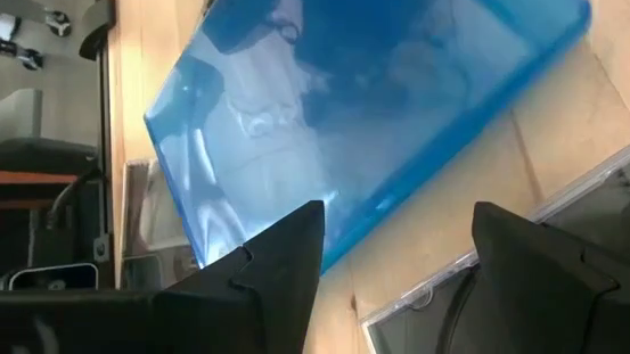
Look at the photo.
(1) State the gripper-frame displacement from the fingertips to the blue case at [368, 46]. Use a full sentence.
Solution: Along the gripper's own axes, the blue case is offset from the fingertips by 10 mm left, 44 mm up and 47 mm forward.
